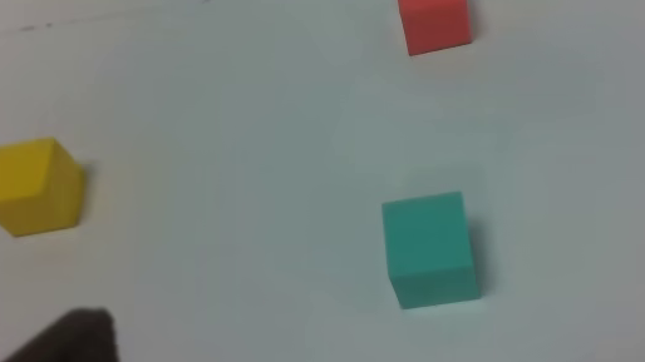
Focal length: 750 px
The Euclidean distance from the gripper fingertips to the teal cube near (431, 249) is twenty-three centimetres.
